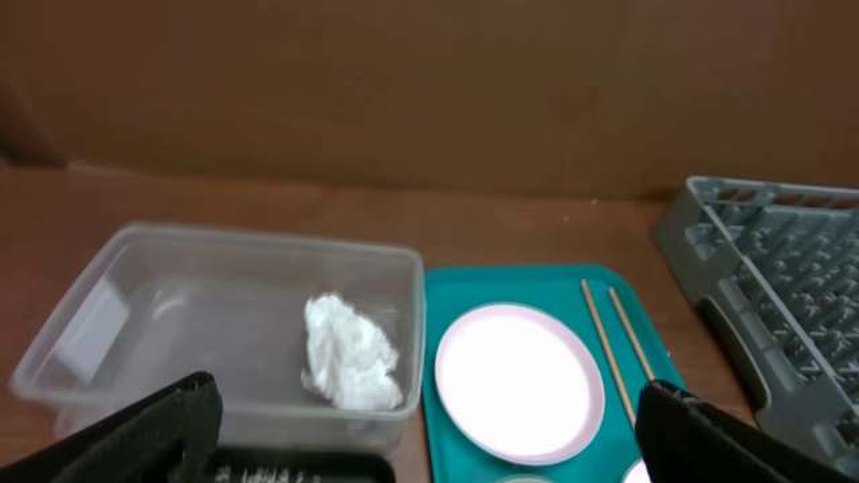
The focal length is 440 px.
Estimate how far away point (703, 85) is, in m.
0.611
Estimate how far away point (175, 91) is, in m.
0.575
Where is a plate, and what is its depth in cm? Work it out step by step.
Pixel: (517, 370)
Edge pixels: (456, 320), (583, 447)
Apparent span = sqrt((583 - 456)^2 + (447 - 320)^2) = 180 px
Real span: about 18.4 cm
Depth = focal length * real span / apparent span = 440 * 18.4 / 180 = 45.0 cm
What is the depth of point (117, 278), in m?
0.431
